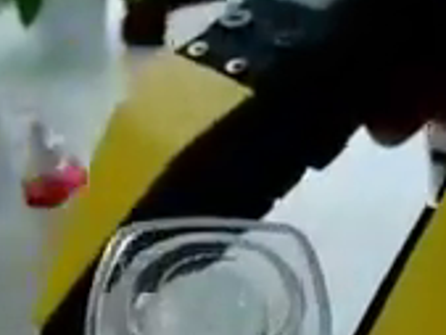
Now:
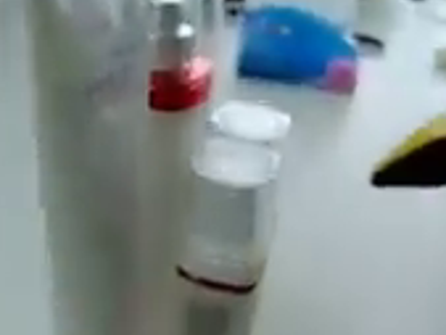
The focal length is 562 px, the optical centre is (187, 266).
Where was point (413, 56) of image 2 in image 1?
hidden
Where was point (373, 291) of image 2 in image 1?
hidden
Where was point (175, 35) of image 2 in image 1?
[45, 142]
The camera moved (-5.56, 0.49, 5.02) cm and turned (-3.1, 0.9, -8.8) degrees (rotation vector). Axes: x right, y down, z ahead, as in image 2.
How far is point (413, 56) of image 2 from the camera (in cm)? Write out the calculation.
Match in image 1: hidden, so can't triangulate
Depth ~ 76.1 cm
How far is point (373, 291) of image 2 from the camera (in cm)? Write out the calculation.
Match in image 1: hidden, so can't triangulate
Depth ~ 32.1 cm
